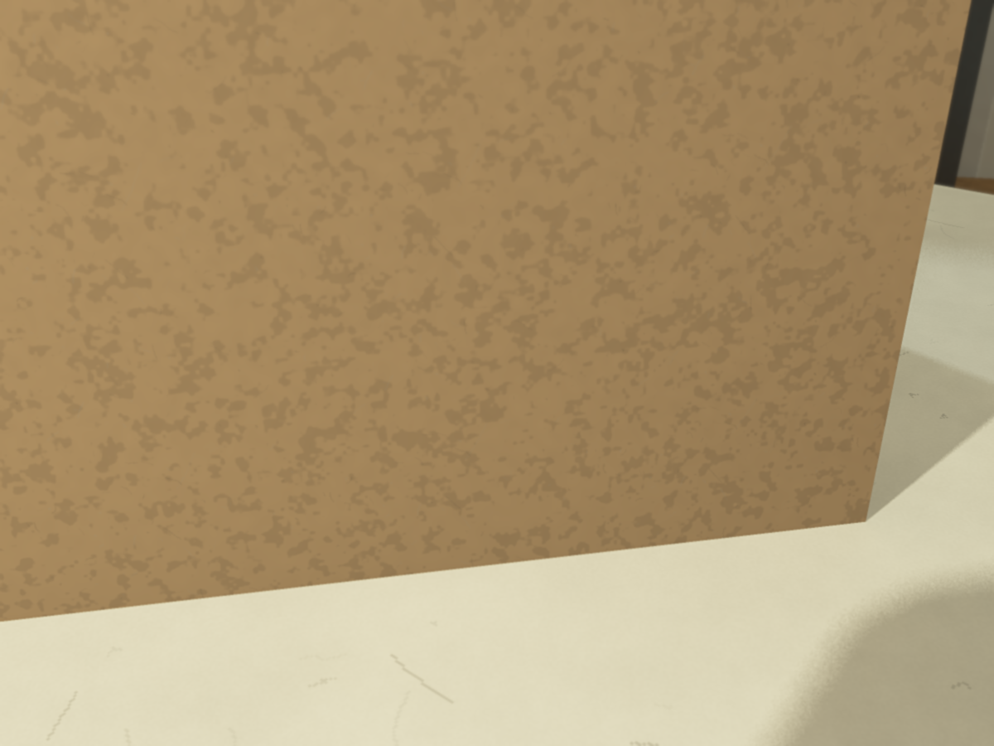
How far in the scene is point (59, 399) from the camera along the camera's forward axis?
20.7cm

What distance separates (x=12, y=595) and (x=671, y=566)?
6.08 inches

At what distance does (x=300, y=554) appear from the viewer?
23.5 cm

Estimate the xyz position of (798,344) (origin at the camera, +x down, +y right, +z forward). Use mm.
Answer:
(-7, 70, 231)

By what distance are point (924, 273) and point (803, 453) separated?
0.195 meters

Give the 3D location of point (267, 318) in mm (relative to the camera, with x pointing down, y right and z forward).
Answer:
(-11, -47, 206)

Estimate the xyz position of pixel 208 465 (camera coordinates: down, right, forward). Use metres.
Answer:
(0.020, -0.064, 0.220)

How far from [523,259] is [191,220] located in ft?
0.219

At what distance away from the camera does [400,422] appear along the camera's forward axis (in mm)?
223

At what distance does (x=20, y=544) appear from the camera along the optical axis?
22.2cm

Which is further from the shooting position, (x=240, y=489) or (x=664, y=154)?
(x=240, y=489)

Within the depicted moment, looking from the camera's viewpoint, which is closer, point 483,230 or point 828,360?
point 483,230

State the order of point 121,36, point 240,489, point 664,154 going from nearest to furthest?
1. point 121,36
2. point 664,154
3. point 240,489

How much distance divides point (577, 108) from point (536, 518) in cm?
9.9

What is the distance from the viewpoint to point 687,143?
0.667 ft

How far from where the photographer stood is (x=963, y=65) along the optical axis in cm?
224.2

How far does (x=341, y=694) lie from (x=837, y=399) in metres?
0.133

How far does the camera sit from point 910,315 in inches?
14.54

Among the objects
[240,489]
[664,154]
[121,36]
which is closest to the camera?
[121,36]

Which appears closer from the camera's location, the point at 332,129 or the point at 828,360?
the point at 332,129

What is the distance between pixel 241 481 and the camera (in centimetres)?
22.4

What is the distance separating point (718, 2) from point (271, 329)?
110 mm

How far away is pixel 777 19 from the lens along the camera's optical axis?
0.194 meters
